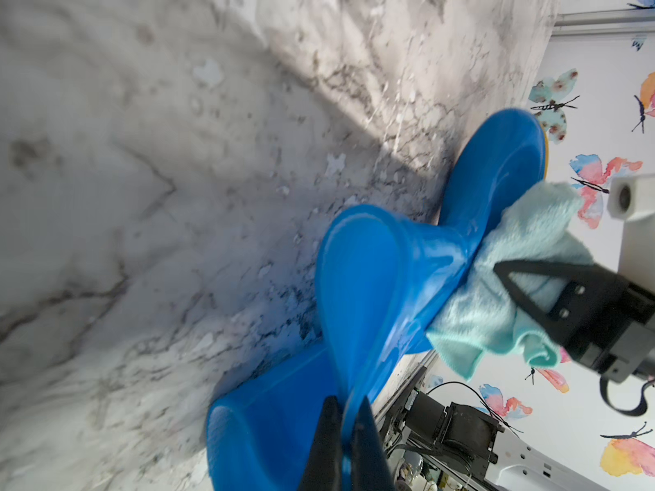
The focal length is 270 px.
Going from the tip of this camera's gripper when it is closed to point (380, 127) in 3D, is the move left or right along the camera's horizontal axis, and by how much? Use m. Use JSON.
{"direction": "right", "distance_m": 0.026}

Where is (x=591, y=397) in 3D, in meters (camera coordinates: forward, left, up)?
(0.583, -0.589, -0.317)

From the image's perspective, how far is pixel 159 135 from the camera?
7.3 centimetres

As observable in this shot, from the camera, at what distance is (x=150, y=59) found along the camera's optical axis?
0.067m

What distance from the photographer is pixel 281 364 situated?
0.134 m

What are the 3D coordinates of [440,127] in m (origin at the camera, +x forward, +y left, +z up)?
(0.228, -0.095, 0.092)

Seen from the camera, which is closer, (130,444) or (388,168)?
(130,444)

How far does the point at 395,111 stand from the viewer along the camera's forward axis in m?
0.162

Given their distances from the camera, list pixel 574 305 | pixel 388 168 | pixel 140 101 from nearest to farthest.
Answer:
pixel 140 101, pixel 388 168, pixel 574 305

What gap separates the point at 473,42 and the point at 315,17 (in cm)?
19.8

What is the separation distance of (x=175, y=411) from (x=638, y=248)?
12.47 inches

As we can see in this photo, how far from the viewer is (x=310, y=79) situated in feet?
0.347

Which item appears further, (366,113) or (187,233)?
(366,113)

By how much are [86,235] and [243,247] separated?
0.149 feet

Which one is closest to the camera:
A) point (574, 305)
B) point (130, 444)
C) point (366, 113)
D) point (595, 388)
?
point (130, 444)

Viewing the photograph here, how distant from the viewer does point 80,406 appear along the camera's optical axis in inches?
3.07

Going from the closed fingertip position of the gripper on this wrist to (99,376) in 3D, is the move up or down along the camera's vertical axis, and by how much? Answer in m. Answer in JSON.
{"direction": "up", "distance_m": 0.017}

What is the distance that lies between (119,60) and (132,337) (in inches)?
2.67

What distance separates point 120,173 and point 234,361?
0.269ft

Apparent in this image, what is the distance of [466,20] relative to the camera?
0.662ft

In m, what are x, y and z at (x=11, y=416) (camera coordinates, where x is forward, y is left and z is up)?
(0.067, 0.074, -0.038)

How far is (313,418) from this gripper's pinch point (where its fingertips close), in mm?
27

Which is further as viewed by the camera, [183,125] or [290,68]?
[290,68]

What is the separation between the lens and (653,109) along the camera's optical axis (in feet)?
1.779

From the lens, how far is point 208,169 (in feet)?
0.281

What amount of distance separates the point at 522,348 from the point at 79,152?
0.300m

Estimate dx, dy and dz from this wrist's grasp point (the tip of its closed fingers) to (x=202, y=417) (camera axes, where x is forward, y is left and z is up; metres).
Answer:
(0.022, 0.056, -0.015)
